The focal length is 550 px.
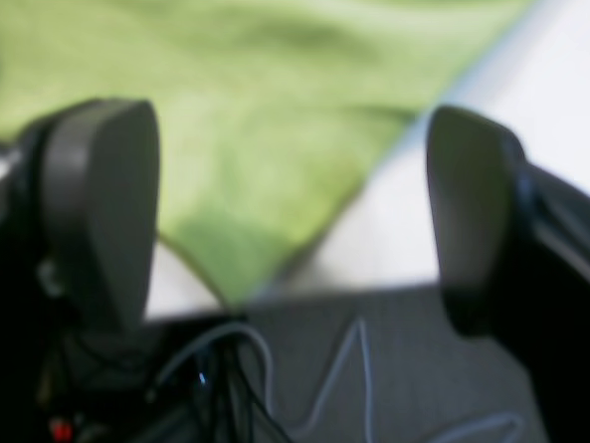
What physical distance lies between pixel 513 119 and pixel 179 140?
0.299ft

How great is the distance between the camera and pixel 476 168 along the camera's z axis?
0.086 metres

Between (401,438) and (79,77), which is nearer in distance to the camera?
(79,77)

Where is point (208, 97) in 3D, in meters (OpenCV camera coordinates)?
(-0.024, -0.035, 0.150)

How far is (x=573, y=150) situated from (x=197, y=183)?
0.330 ft

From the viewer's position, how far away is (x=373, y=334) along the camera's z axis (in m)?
0.800

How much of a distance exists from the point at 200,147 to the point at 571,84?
0.337 ft

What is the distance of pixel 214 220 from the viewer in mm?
144

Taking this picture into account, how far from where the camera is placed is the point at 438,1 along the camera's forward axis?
0.150m

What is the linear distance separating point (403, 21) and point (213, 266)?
0.084 metres

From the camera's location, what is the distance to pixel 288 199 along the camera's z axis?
5.68 inches

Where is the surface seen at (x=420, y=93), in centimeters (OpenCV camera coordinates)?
(3.4, -3.5, 14.7)

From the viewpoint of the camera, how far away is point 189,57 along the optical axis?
15.2cm

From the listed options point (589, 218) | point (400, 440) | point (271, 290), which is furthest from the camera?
point (400, 440)

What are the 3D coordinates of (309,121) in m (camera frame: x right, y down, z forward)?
(0.004, -0.027, 0.148)

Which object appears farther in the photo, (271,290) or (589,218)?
(271,290)

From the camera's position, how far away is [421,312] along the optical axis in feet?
2.628

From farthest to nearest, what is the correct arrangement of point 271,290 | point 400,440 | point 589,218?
point 400,440 → point 271,290 → point 589,218

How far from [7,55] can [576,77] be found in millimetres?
159

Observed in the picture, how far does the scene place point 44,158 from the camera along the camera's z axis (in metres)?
0.071

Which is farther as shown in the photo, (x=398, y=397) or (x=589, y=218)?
(x=398, y=397)

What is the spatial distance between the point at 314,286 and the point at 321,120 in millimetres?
44

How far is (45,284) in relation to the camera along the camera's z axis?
7.9 cm
